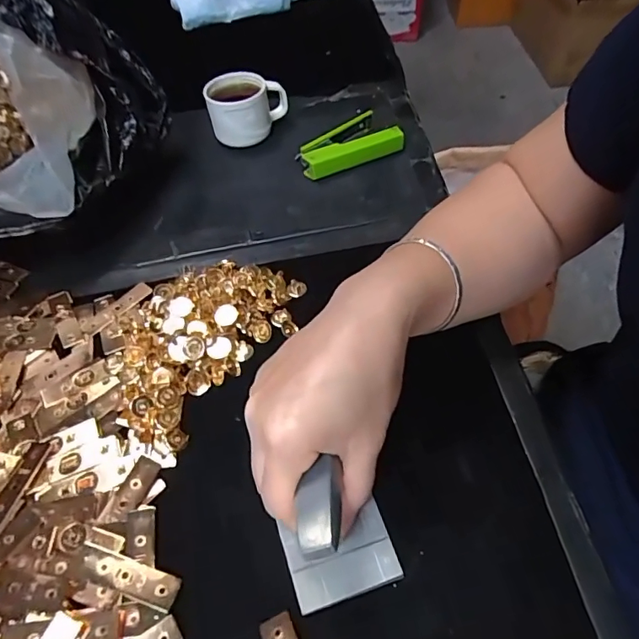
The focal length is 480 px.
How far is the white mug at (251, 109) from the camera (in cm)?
50.7
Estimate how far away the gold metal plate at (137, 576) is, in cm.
25.8
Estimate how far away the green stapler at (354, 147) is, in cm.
48.3
